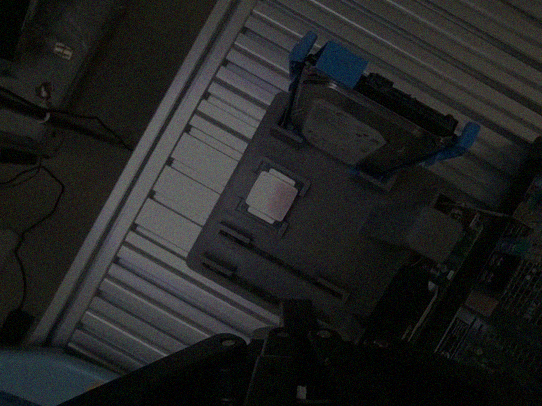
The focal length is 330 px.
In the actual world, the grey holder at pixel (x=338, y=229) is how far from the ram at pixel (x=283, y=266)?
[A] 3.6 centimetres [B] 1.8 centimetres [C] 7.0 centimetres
C
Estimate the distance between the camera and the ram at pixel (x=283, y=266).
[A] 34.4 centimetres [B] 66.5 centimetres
A
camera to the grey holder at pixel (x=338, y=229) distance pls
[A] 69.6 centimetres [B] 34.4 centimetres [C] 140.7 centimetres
B
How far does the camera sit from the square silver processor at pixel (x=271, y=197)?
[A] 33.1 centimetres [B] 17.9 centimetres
A
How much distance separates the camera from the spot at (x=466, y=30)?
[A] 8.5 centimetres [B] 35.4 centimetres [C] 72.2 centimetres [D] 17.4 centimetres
B
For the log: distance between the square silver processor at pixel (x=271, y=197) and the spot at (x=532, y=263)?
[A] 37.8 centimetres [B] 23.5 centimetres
B
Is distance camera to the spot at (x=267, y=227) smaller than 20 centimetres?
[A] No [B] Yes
A
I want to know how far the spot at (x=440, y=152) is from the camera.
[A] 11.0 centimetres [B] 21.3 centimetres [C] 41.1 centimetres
B
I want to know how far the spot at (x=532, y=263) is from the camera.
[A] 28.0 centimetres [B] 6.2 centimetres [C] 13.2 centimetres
A
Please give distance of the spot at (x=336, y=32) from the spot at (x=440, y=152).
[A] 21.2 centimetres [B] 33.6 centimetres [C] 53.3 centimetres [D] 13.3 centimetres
A
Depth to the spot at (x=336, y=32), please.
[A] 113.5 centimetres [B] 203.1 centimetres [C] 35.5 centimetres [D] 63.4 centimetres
C
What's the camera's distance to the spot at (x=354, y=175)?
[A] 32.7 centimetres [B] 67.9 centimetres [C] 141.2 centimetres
A
